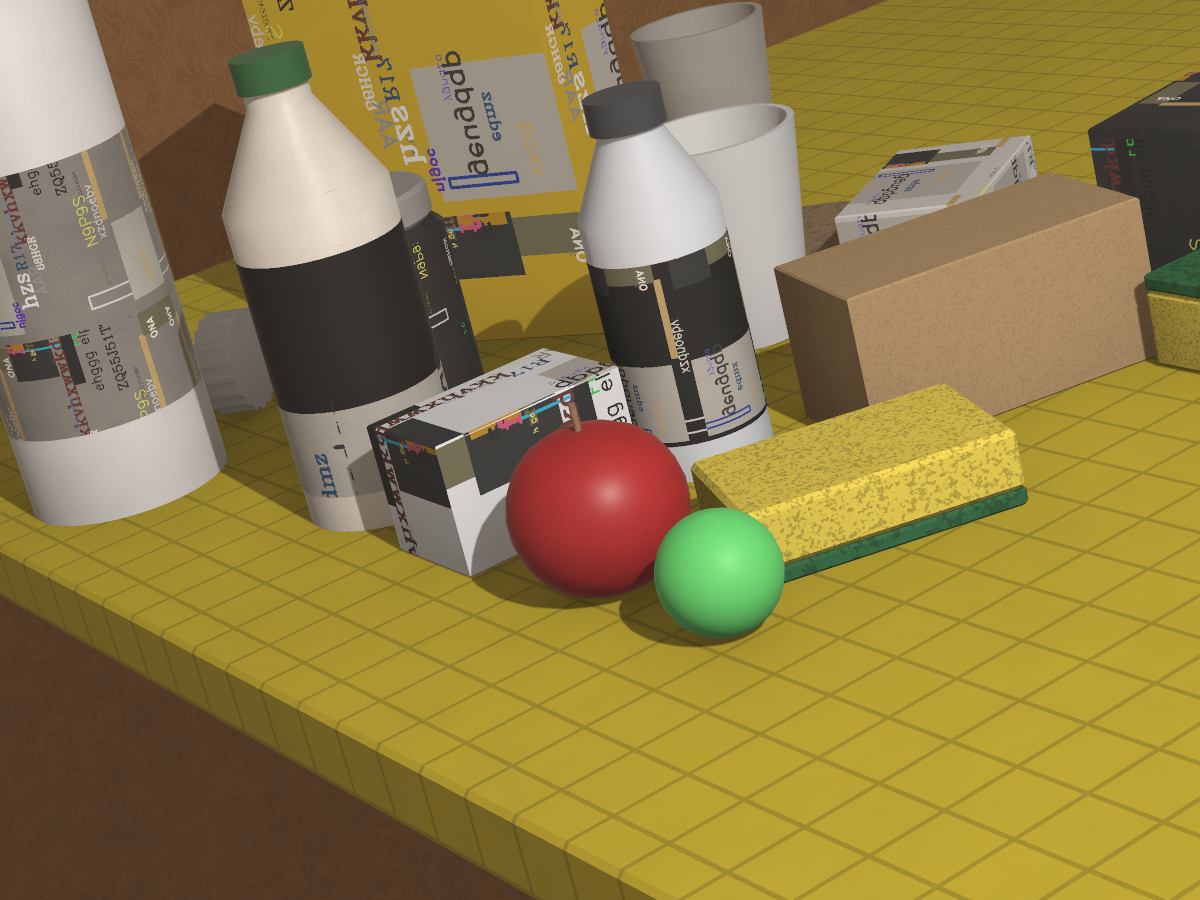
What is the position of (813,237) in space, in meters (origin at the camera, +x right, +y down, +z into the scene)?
(0.102, -0.102, 1.228)

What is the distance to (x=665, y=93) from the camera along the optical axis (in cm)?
128.4

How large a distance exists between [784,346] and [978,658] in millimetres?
337

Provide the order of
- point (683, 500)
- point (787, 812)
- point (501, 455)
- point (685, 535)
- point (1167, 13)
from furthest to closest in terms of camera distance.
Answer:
1. point (1167, 13)
2. point (501, 455)
3. point (683, 500)
4. point (685, 535)
5. point (787, 812)

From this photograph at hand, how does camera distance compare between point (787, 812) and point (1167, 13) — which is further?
point (1167, 13)

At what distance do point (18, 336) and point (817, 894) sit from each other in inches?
20.48

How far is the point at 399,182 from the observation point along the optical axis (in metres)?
1.10

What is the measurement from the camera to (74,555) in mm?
1066

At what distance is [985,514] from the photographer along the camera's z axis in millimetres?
881

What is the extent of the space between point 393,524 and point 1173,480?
12.20 inches

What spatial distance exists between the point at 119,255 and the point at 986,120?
51.5cm

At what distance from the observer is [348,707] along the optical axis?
86.0 cm

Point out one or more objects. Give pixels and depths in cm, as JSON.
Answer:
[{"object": "box", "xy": [478, 451], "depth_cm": 93.3}, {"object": "sponge", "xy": [870, 478], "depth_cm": 86.7}]

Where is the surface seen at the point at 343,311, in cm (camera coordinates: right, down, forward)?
(-9.8, -5.3, 98.1)

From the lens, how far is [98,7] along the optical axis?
1453 mm

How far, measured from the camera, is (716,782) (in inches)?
29.51

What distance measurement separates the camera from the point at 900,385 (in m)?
0.95

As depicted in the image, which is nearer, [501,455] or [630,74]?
[501,455]
